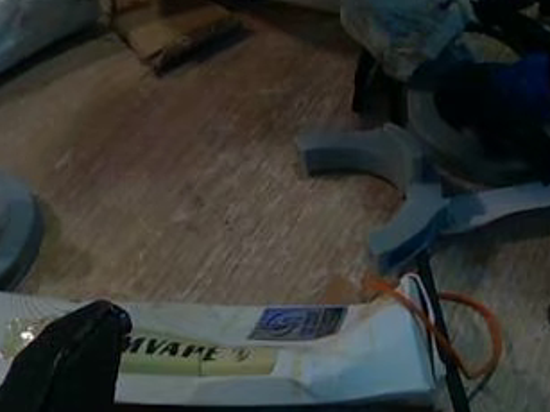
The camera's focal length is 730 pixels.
Tell me the distance from the viewpoint to the long white wrapper located at <203, 346>. -> Approximately 179 millimetres.
How far off is the spot at <65, 101> from whoever took this picture? -> Approximately 310 millimetres.
Estimate depth: the spot at <425, 321>. -> Approximately 168 millimetres.
Could you work out the distance between the long white wrapper located at <203, 346> and the spot at <425, 321>? -> Approximately 54 millimetres.
how far the spot at <43, 29> from the spot at <525, 104> -> Approximately 216 millimetres.
Which object has the greater depth, the spot at <355, 273> or the spot at <176, 38>? -> The spot at <176, 38>.
is the spot at <43, 29> behind the spot at <407, 203> depth-wise
Write 1 for yes and 0 for no. -> 1
